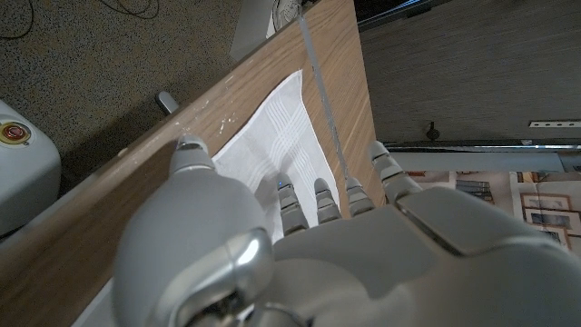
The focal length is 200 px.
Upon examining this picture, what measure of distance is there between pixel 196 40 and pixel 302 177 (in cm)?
95.1

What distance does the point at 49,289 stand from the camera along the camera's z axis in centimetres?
9.7

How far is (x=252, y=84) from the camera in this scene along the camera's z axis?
0.626ft

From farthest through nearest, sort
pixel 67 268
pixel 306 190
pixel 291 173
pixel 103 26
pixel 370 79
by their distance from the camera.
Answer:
pixel 370 79
pixel 103 26
pixel 306 190
pixel 291 173
pixel 67 268

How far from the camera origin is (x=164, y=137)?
0.13 metres

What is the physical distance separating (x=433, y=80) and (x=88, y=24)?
1.79m

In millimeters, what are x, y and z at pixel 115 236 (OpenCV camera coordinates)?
(-97, 36, 115)

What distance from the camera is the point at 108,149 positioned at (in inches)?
27.20

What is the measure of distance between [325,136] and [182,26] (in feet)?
2.97

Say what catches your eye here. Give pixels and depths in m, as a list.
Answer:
- napkin [272, 145]: 0.213 m

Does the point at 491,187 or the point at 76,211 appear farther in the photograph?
the point at 491,187

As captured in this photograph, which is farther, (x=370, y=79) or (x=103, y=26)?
(x=370, y=79)

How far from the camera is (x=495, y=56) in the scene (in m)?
1.13

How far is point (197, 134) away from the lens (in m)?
0.15

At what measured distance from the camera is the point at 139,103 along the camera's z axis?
755 millimetres

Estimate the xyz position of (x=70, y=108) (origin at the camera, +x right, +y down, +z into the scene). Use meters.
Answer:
(-0.659, -0.168, 0.617)

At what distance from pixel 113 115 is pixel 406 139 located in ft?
6.86

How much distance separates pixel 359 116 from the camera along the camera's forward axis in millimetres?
449
